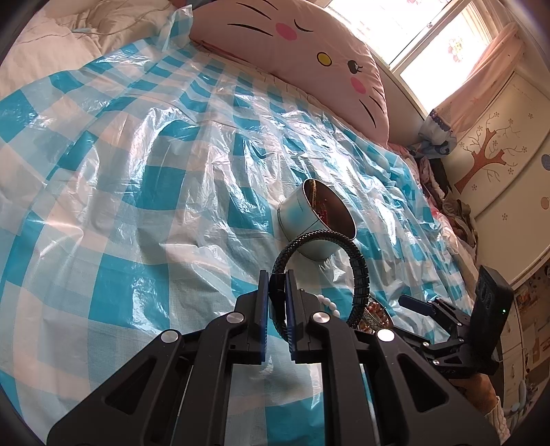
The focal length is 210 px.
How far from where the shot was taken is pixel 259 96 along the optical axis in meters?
0.534

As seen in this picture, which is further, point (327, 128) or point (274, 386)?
point (327, 128)

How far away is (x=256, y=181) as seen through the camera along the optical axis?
10.38 inches

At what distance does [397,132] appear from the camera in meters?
1.196

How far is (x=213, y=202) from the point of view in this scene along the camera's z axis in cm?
20.8

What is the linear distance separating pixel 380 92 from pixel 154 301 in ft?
3.839

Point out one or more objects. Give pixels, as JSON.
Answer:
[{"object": "black braided cord bracelet", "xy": [358, 271]}]

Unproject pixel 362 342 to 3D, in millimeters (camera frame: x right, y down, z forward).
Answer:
(36, 48, 71)

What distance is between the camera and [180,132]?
23.9 centimetres

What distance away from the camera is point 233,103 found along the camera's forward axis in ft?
1.361

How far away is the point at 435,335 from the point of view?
0.285 m

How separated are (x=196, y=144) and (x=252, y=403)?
0.263 m

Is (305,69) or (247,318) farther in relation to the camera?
(305,69)

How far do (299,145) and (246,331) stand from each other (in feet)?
1.337

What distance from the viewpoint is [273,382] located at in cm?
10.8

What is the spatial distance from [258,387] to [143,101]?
1.115ft

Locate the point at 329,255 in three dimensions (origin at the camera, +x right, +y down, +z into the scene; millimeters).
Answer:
(72, 41, 264)

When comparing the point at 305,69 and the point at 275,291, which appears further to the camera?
the point at 305,69
